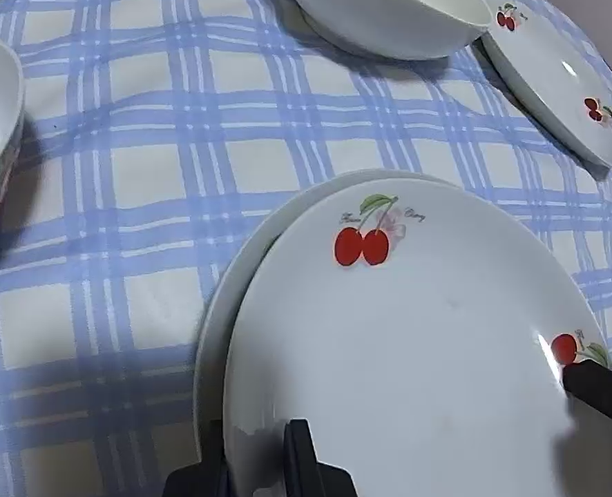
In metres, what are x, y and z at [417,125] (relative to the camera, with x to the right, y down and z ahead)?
(0.063, -0.071, 0.230)

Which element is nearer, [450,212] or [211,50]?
[450,212]

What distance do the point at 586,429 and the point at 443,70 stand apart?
232 millimetres

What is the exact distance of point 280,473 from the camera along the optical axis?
0.110 metres

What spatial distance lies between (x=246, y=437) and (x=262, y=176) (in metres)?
0.114

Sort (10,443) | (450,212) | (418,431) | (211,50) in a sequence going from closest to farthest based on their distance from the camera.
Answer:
(10,443)
(418,431)
(450,212)
(211,50)

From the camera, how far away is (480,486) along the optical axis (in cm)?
15.0

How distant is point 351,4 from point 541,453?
0.234 meters

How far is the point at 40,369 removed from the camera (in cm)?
12.4

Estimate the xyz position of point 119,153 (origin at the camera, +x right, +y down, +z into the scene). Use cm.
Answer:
(-7.6, -4.3, 16.5)

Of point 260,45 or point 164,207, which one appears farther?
point 260,45

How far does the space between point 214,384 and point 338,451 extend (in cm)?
5.2

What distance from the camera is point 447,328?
17.1 cm

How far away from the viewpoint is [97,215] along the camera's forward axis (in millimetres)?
153

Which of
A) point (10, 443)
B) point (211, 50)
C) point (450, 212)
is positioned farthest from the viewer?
point (211, 50)

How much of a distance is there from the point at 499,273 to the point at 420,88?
0.409ft

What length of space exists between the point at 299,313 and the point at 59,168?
116mm

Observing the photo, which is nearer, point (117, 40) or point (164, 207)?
point (164, 207)

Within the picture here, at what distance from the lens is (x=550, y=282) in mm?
181

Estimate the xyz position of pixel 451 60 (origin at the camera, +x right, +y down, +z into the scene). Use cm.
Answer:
(10.6, -13.8, 27.5)

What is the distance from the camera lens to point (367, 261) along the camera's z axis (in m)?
0.163

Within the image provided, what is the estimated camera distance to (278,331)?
133mm

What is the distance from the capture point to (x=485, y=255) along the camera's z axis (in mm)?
182
